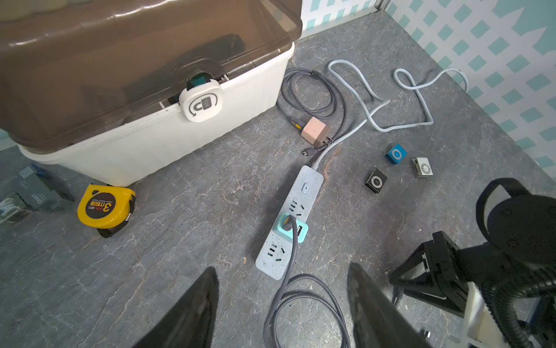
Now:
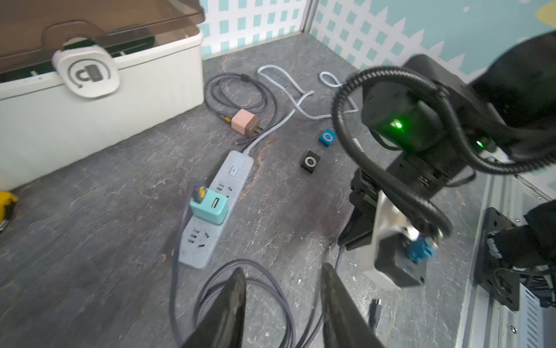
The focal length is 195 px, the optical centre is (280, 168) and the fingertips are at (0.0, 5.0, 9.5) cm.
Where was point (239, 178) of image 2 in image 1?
[310, 196]
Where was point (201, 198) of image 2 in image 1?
[288, 226]
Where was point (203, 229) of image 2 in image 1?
[280, 245]
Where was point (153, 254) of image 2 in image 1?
[236, 255]
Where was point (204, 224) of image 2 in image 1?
[280, 239]
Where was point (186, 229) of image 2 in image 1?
[266, 242]
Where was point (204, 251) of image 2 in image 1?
[281, 265]
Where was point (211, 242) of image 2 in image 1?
[286, 258]
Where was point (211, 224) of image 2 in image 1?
[286, 240]
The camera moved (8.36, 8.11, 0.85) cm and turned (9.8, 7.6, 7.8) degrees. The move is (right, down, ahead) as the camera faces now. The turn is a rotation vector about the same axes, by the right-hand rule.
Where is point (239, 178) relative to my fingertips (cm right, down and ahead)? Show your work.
In image 1: (310, 196)
Lens distortion: small
With the camera's turn undone = (310, 196) rotated by (-9.8, -7.6, -7.8) degrees = (290, 228)
Disparity in x = 290 − 239 = 51 px
Pixels from centre = 290 − 280 = 10 px
Depth = (focal length × move right − pixels from centre × move ahead) / disparity = (195 × 8.36 − 10 × 0.85) / 51 = (1630.2 − 8.5) / 51 = 1621.7 / 51 = 31.8 cm
Right of the camera ≈ -6.8 cm
Down from the camera ≈ 1.5 cm
Offset = (right, down, depth) − fingertips = (-6.8, 1.5, 31.8) − (0.0, 5.0, 9.5) = (-6.8, -3.5, 22.3) cm
Would closing now pinch that exact spot? no
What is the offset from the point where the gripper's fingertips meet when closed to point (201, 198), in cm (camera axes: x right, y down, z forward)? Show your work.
In image 1: (288, 226)
Lens distortion: small
With the camera's turn undone = (288, 226) rotated by (-9.8, -7.6, -7.8) degrees = (273, 265)
Disparity in x = 273 − 201 = 72 px
Pixels from centre = 273 − 280 = -7 px
Depth = (focal length × move right − pixels from centre × move ahead) / disparity = (195 × 8.36 − (-7) × 0.85) / 72 = (1630.2 − (-5.95)) / 72 = 1636.15 / 72 = 22.7 cm
Right of the camera ≈ -9.3 cm
Down from the camera ≈ 3.2 cm
Offset = (right, down, depth) − fingertips = (-9.3, 3.2, 22.7) − (0.0, 5.0, 9.5) = (-9.3, -1.8, 13.2) cm
Would closing now pinch that exact spot? no
